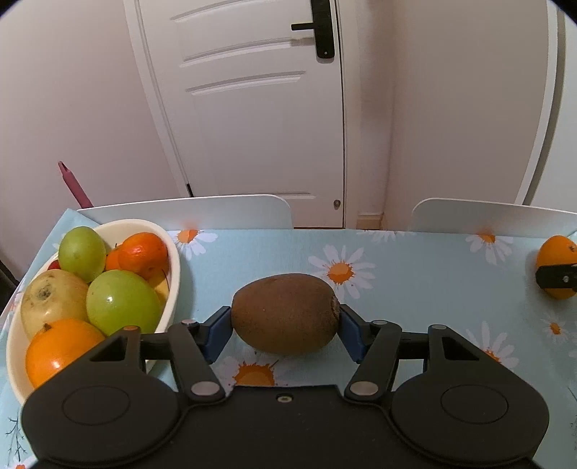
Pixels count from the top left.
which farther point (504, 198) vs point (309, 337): point (504, 198)
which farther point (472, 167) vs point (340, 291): point (472, 167)
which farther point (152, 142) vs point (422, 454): point (152, 142)
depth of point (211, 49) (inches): 32
